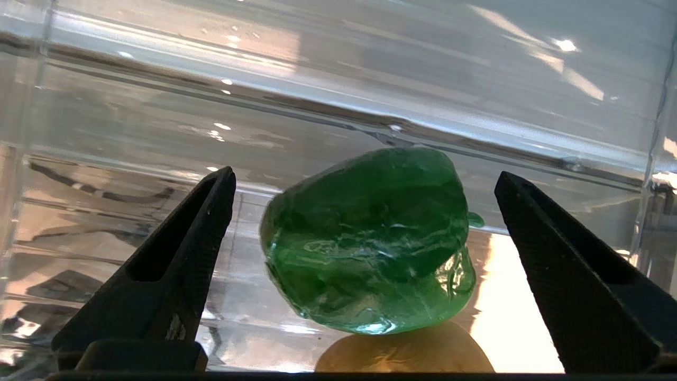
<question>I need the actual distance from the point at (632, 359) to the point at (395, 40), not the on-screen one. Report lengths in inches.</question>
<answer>around 7.6in</answer>
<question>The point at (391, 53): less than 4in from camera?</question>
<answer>nope</answer>
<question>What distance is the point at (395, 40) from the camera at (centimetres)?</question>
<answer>around 21.1cm</answer>
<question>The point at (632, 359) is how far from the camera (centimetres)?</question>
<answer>around 6.9cm</answer>
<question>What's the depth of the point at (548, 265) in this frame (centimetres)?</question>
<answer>around 9.7cm</answer>
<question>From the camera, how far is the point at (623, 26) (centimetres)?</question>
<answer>around 23.3cm</answer>
